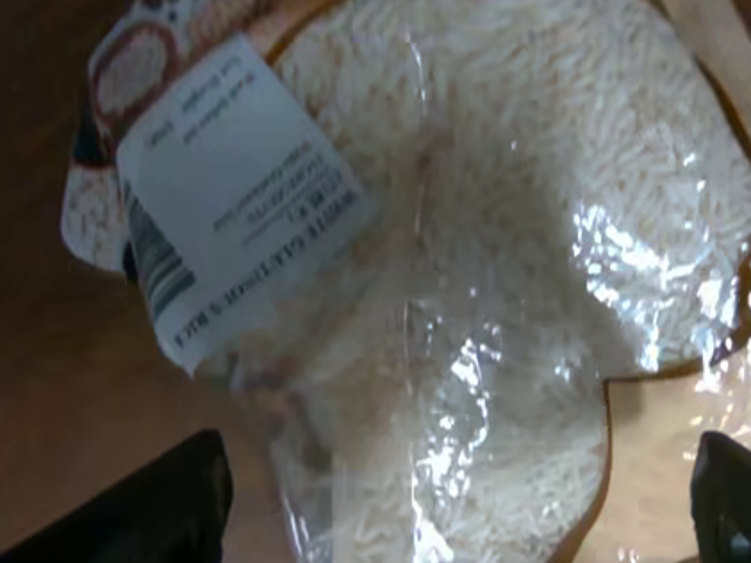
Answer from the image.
Q1. How far is the rice bag seen at (x=503, y=232) beyond where the jaws currently end, along the gripper axis? Roughly is fine. Reply in plain English.
A1. Along the gripper's pointing direction, the rice bag seen at (x=503, y=232) lies ahead of the fingertips by 0.02 m.

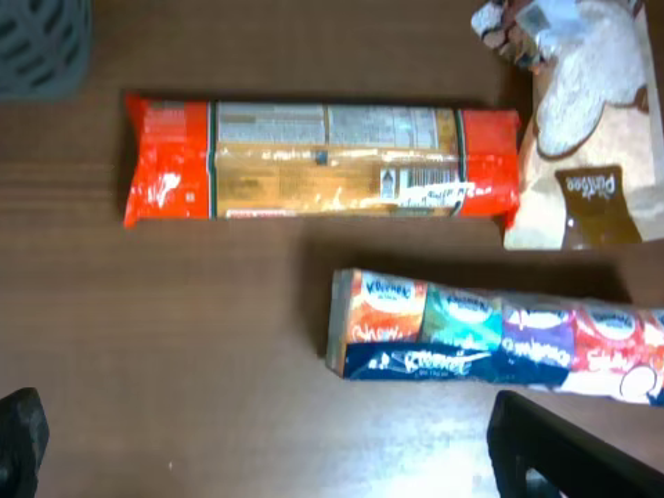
Q2. How far is the orange pasta packet seen at (x=323, y=158) beyond where the jaws currently end, along the gripper axis? Roughly is fine. Reply in plain English.
A2. Along the gripper's pointing direction, the orange pasta packet seen at (x=323, y=158) lies ahead of the fingertips by 0.24 m.

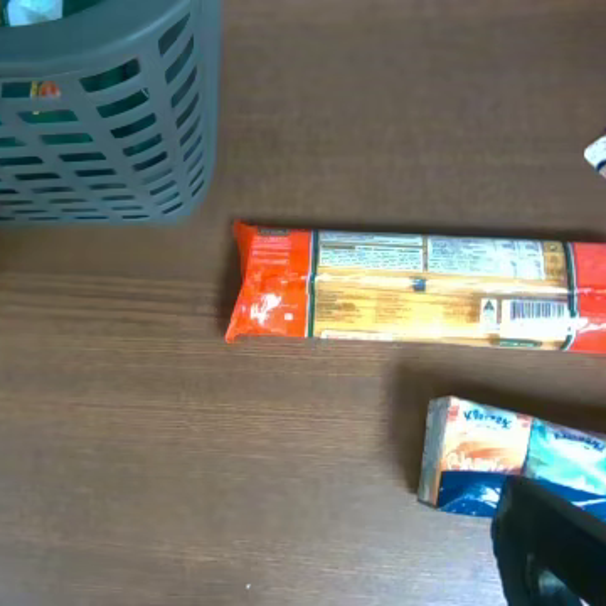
Q3. How far is the red-orange packet seen at (x=433, y=292) beyond where the jaws currently end, along the gripper axis? Roughly is fine. Reply in plain English.
A3. Along the gripper's pointing direction, the red-orange packet seen at (x=433, y=292) lies ahead of the fingertips by 0.29 m.

